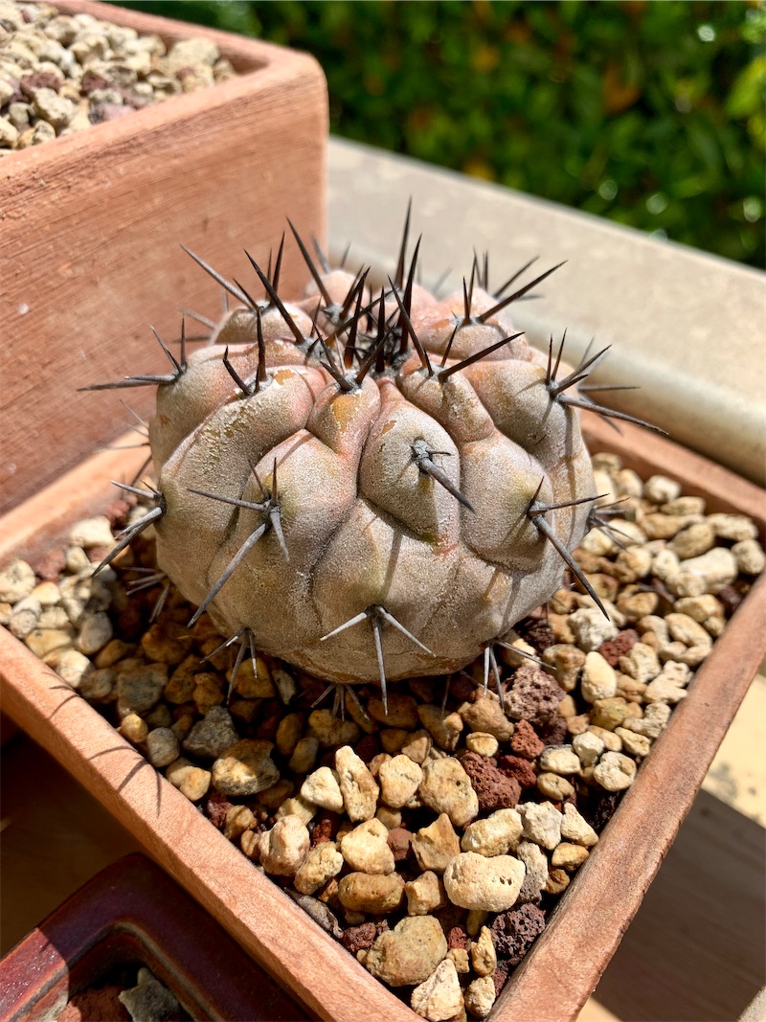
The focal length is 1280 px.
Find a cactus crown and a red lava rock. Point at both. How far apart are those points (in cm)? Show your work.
Cactus crown: pixel (368, 472), depth ≈ 19.3 cm
Red lava rock: pixel (533, 695), depth ≈ 22.8 cm
Gap across the image ≈ 4.8 cm
Depth gap = 22.8 - 19.3 = 3.5 cm
Straight-line distance = √(gap across the image² + depth gap²) = √(4.8² + 3.5²) = 5.9 cm
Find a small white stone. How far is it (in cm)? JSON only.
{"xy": [484, 881], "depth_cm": 20.2}
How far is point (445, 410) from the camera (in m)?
0.198
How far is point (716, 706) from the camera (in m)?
0.225
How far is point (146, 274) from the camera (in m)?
0.260
